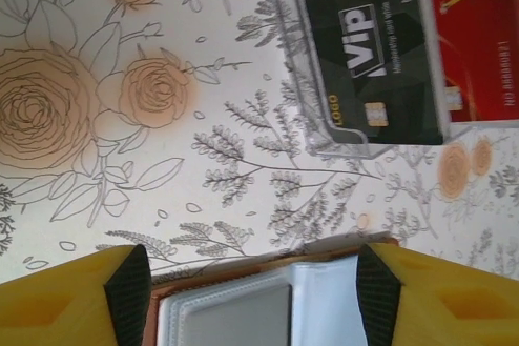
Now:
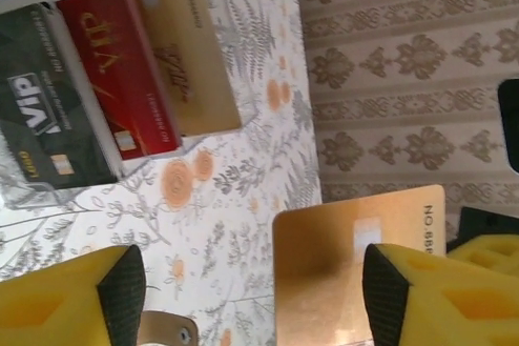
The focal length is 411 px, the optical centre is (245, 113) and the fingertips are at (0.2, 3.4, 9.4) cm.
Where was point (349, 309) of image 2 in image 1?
out of view
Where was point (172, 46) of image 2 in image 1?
out of view
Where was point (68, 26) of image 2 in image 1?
out of view
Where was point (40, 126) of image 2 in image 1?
[362, 68]
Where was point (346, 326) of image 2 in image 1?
out of view
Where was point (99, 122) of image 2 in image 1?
[437, 68]
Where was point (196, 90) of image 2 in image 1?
out of view
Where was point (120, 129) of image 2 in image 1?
[448, 84]
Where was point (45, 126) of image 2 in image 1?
[368, 68]
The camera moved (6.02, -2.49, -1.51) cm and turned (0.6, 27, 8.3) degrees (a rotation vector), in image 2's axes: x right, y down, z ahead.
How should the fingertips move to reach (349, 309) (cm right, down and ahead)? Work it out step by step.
In image 1: out of view, so can't triangulate
Estimated depth ≈ 10.1 cm
Right of the camera = (x - centre x) · depth / focal length = (349 - 245) · 10.1 / 411 = 2.6 cm
Down from the camera = (y - centre y) · depth / focal length = (309 - 113) · 10.1 / 411 = 4.8 cm
Offset = (right, down, depth) - fingertips = (2.6, 4.8, 10.1) - (0.2, 3.4, 9.4) = (2.4, 1.4, 0.7) cm
Between the fingers? maybe
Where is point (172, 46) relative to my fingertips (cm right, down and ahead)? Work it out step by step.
In image 1: out of view, so can't triangulate
Estimated depth ≈ 21.2 cm
Right of the camera = (x - centre x) · depth / focal length = (172 - 245) · 21.2 / 411 = -3.8 cm
Down from the camera = (y - centre y) · depth / focal length = (46 - 113) · 21.2 / 411 = -3.5 cm
Offset = (right, down, depth) - fingertips = (-3.8, -3.5, 21.2) - (0.2, 3.4, 9.4) = (-4.0, -6.9, 11.8) cm
Between the fingers? no
